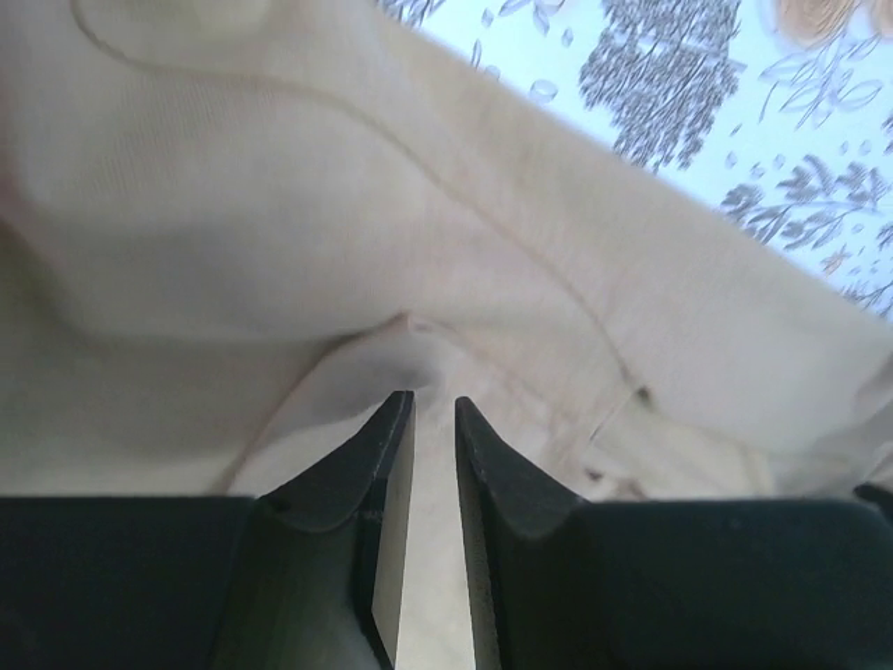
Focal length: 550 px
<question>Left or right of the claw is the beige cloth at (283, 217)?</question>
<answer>left</answer>
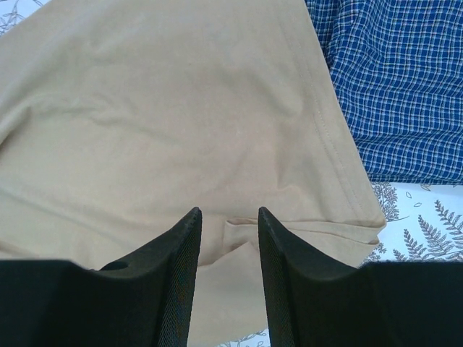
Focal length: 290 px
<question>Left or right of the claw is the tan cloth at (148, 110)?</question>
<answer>left</answer>
